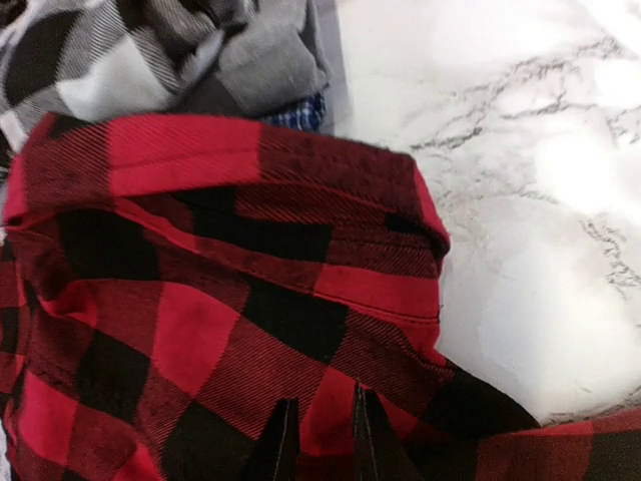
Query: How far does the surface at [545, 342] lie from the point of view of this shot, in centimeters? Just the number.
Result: 10.1
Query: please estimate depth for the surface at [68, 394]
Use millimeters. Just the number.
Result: 125
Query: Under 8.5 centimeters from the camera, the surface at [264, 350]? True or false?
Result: false
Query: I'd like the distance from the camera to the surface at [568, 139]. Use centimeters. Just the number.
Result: 10.7
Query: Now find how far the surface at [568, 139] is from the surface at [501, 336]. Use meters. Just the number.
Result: 0.081
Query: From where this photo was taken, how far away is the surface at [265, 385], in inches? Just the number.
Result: 4.4
